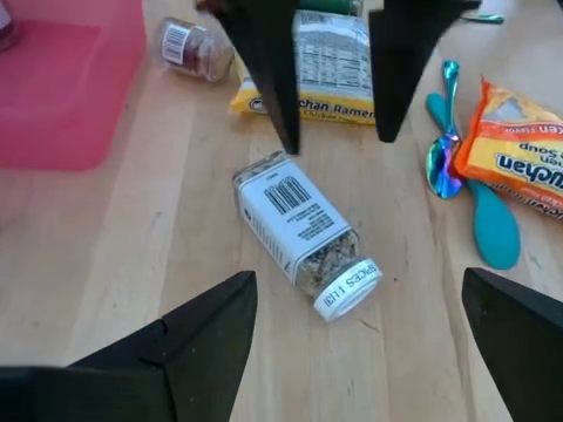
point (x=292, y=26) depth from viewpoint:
0.15m.
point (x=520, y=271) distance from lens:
0.26m.
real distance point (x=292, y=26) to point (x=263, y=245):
0.15m.
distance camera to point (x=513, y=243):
0.26m.
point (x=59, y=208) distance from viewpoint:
0.28m.
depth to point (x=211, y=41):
0.32m.
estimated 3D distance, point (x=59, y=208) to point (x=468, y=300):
0.27m.
